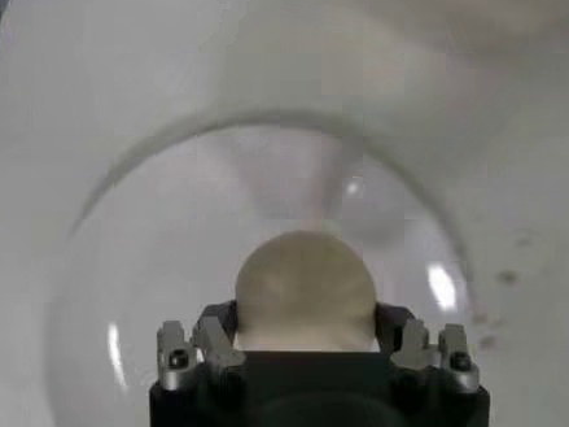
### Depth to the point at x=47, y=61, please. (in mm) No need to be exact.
323

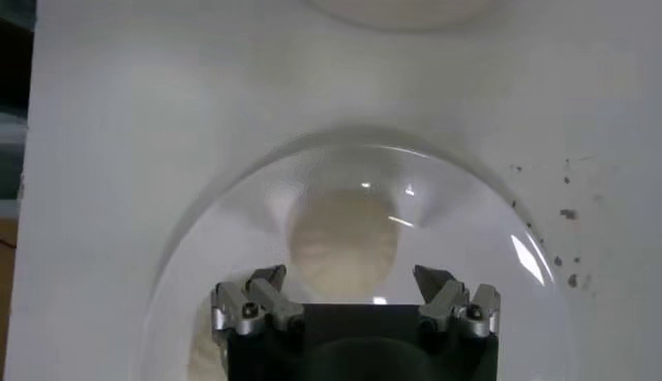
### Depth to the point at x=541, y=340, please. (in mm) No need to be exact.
266

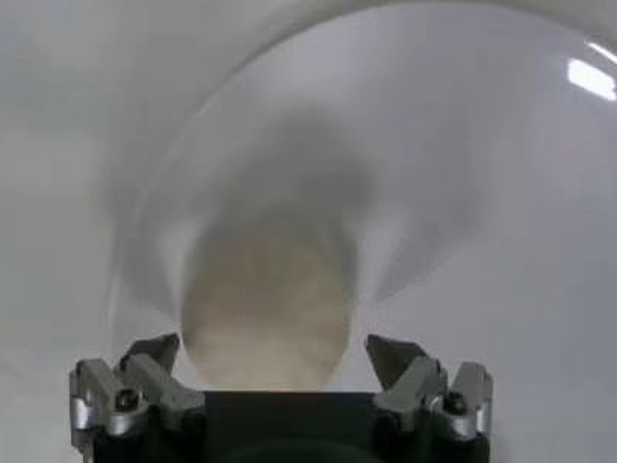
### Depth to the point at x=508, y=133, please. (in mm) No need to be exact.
266

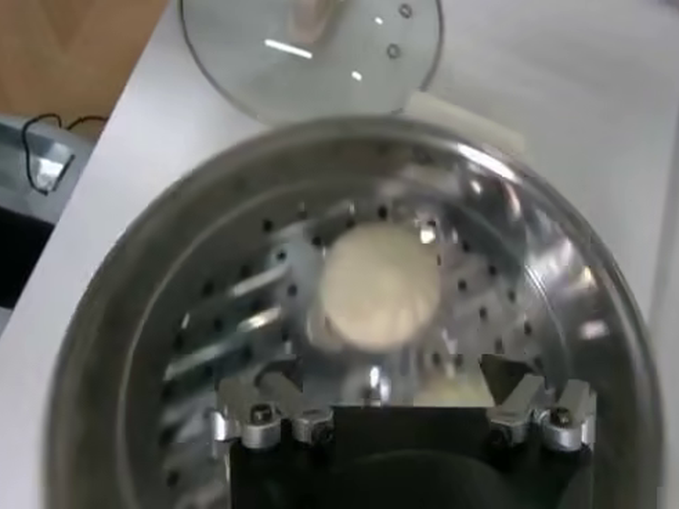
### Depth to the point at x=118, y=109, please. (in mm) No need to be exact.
467

